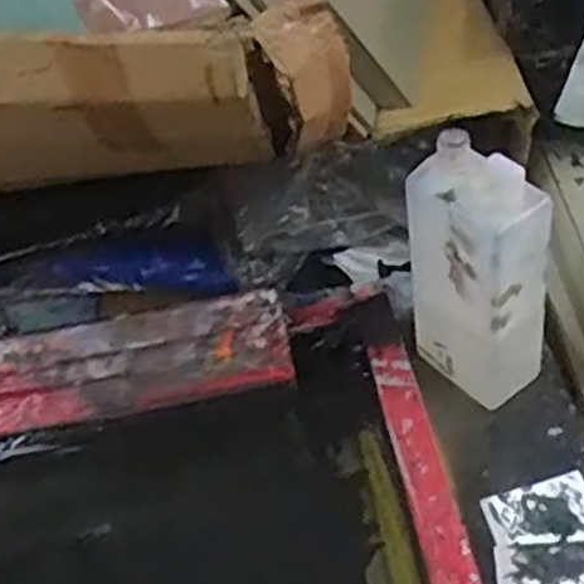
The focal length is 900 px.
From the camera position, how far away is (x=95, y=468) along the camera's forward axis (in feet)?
2.339

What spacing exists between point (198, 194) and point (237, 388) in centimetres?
35.6

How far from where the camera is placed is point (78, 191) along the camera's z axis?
96.9 cm

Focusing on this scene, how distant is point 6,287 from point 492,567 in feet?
2.267

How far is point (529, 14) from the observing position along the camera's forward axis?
85.1 centimetres

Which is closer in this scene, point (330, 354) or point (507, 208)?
point (507, 208)

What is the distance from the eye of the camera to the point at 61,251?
105.3 cm

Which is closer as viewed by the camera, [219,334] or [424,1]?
[219,334]

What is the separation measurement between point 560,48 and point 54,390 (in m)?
0.552

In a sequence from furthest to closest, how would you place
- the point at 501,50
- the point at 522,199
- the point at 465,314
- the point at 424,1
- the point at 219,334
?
the point at 424,1, the point at 501,50, the point at 219,334, the point at 465,314, the point at 522,199

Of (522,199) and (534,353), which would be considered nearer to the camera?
(522,199)

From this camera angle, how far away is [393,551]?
609 mm

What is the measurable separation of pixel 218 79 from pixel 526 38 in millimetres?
357

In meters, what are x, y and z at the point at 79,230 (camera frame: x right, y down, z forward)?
(-0.232, -0.067, 1.032)

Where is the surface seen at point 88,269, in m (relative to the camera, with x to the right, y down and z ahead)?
(-0.234, -0.025, 1.084)

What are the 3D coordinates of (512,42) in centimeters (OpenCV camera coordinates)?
(21.8, -24.7, 87.3)

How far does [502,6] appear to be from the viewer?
90.8 centimetres

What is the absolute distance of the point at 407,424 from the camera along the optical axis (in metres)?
0.658

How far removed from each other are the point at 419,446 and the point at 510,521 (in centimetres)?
8.8

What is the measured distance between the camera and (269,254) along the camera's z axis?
0.990 metres

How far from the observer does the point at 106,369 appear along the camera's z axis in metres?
0.737

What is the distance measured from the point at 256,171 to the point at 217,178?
44mm

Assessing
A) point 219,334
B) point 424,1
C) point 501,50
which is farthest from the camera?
point 424,1
